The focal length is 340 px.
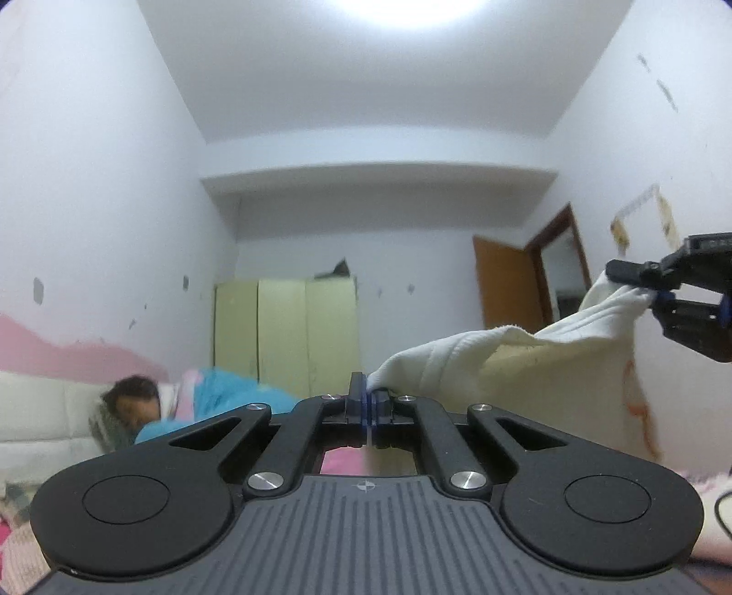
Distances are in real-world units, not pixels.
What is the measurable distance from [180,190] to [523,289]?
2.539 metres

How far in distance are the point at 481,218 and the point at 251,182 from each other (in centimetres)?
189.0

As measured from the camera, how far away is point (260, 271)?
102.18 inches

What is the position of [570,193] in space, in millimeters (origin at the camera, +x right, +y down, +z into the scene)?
(1356, -769, 1994)

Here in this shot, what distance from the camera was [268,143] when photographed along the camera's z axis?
6.829 feet

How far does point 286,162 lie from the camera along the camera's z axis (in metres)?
2.065

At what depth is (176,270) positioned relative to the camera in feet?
5.549

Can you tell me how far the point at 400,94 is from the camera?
73.93 inches

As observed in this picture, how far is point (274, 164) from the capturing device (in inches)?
80.82

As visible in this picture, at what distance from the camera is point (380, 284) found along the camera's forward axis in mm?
2701

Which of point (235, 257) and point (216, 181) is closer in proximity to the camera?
point (216, 181)

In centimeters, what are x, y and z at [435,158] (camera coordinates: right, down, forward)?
(42.8, -100.8, 218.4)

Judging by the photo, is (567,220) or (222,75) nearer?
(222,75)

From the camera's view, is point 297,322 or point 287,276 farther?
point 287,276

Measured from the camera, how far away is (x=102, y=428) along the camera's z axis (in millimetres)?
835

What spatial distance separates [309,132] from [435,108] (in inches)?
34.60

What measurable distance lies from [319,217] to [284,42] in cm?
152.3
